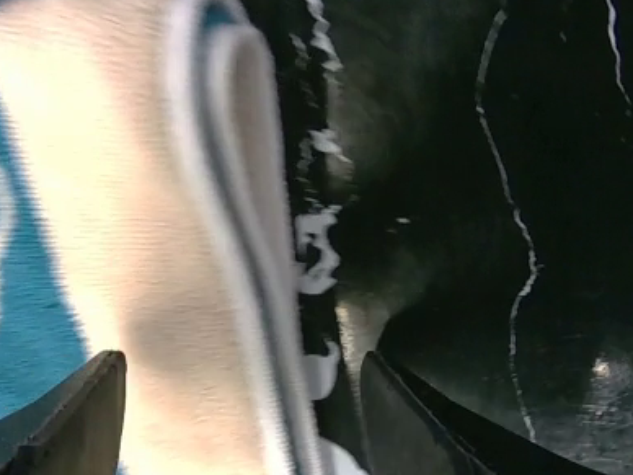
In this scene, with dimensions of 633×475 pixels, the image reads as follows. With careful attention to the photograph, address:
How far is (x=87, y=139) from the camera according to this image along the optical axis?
134 mm

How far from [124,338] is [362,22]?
0.090 metres

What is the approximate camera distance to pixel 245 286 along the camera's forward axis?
0.442 ft

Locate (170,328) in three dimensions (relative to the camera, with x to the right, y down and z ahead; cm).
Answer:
(-3.4, 2.1, 14.5)

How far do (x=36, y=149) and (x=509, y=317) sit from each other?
111 millimetres

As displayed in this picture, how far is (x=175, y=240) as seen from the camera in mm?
136

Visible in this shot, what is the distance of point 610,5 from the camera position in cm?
11.8

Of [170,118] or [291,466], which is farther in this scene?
[291,466]

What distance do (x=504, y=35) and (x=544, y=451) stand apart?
0.076 meters

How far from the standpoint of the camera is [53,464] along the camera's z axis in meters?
0.088

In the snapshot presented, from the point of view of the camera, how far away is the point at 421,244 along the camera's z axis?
0.469 ft

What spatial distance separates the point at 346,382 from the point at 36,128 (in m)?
0.095

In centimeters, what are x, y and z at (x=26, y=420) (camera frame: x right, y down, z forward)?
(-4.6, 2.9, 9.5)

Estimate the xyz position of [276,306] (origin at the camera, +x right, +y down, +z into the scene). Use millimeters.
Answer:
(-9, 15, 141)

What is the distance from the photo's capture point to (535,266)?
0.448 ft

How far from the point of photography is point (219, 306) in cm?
13.8

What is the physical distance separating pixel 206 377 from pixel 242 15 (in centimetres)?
8.1

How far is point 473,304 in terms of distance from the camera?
0.471ft

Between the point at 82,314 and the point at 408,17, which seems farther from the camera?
the point at 82,314

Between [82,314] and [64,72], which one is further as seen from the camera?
[82,314]
